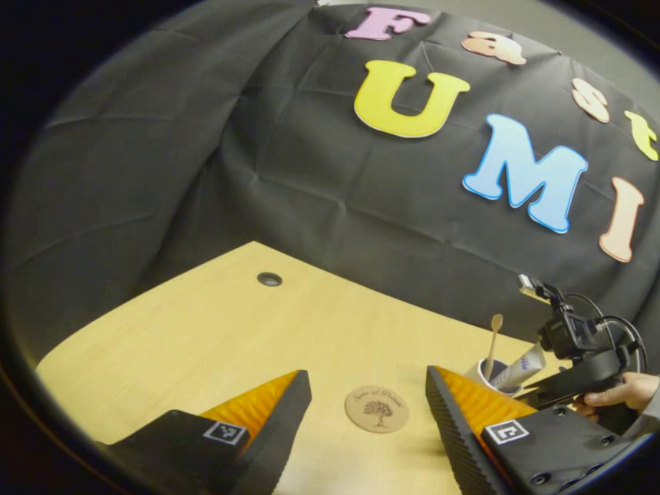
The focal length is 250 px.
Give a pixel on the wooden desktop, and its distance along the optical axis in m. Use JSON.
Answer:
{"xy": [225, 340], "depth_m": 0.347}

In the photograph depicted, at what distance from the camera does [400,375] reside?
14.46 inches

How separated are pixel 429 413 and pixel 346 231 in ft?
2.150

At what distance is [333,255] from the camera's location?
849mm

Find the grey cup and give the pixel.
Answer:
(478, 377)

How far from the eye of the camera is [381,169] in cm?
74.9

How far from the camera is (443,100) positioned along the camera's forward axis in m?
0.633

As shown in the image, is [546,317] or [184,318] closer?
[184,318]

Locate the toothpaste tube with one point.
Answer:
[523, 366]

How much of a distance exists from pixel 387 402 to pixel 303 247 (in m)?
0.667

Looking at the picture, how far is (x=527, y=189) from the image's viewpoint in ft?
1.921

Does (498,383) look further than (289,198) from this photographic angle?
No

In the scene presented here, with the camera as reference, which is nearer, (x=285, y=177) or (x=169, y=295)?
(x=169, y=295)

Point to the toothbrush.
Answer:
(495, 328)

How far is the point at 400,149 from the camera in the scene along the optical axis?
2.348 ft

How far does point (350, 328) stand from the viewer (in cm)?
48.7

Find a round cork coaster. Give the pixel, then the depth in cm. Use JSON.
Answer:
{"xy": [376, 409], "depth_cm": 27.9}

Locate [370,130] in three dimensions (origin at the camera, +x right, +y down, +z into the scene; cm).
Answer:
(11.9, -45.2, 73.5)

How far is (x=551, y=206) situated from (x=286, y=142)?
0.973m

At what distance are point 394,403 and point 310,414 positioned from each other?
0.137 m

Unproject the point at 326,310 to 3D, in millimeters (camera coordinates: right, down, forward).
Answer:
(-10, 158, 531)

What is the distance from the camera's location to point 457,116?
2.054ft
